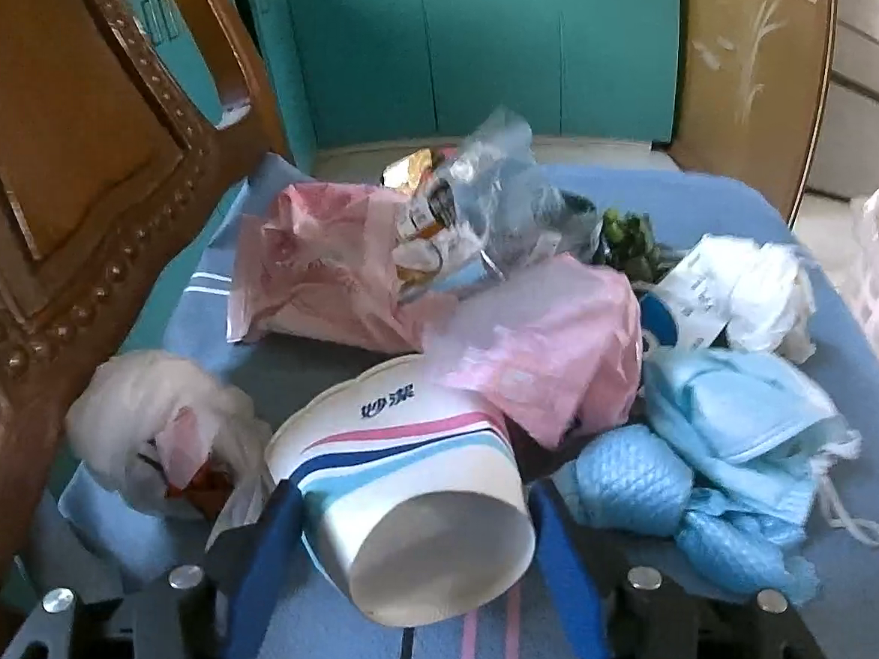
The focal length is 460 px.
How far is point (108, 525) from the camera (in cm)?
17.1
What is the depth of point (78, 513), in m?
0.174
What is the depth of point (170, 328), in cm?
26.5
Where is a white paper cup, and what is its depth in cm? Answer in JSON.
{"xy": [405, 471], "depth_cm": 10.8}
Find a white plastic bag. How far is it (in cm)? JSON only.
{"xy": [151, 416], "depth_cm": 14.1}
